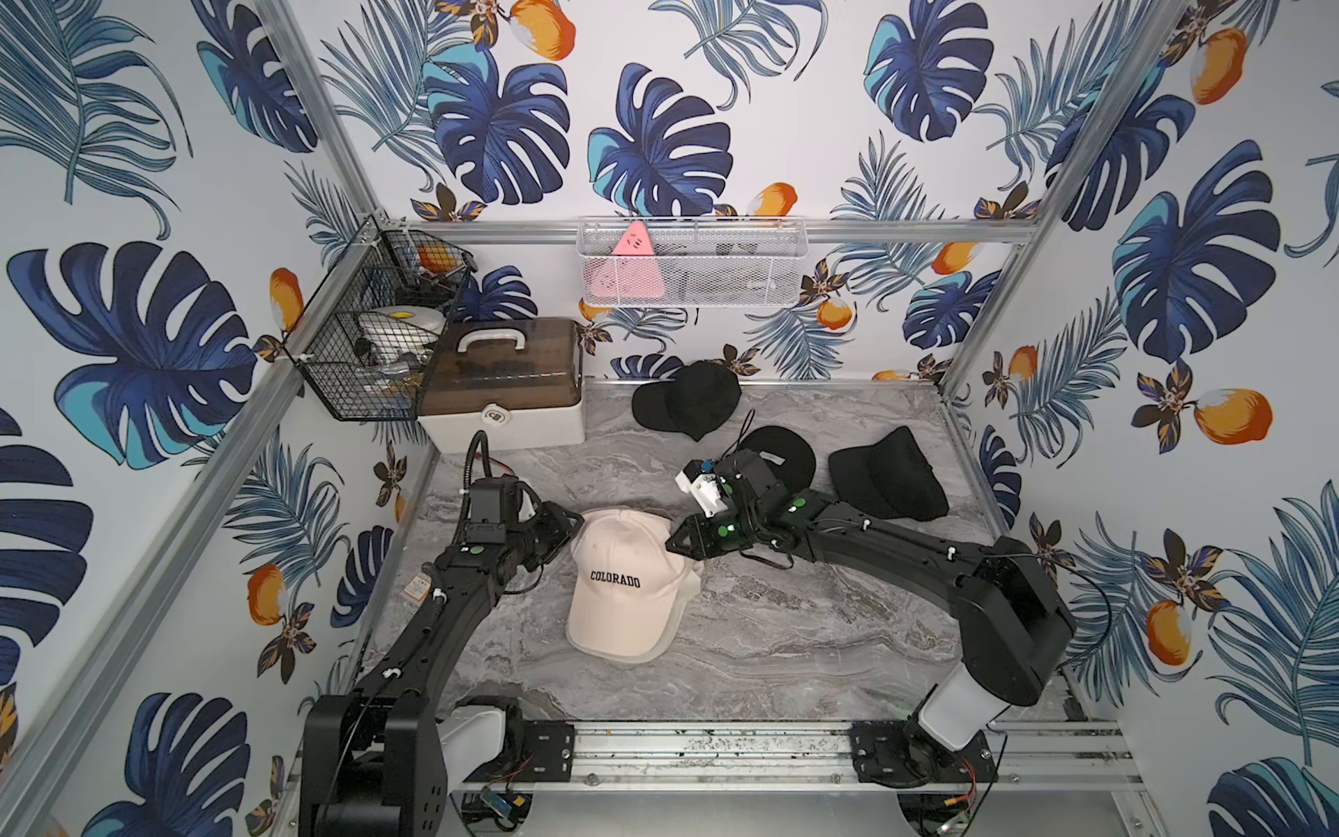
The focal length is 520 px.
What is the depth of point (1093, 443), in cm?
83.7
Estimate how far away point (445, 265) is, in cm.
97.5
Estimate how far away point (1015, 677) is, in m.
0.46
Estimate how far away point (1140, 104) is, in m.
0.76
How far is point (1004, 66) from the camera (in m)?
0.77
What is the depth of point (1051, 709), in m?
0.80
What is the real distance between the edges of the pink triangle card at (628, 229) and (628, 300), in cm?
11.9
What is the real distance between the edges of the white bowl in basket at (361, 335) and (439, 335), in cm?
12.3
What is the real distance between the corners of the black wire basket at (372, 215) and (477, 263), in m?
0.20
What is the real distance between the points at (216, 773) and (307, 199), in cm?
77.9
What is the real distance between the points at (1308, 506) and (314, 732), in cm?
96.5
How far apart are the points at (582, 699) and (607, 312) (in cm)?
75.1
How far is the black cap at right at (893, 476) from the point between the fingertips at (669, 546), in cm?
49.4
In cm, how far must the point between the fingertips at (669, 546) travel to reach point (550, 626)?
25.6
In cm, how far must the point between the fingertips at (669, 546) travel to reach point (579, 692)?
26.9
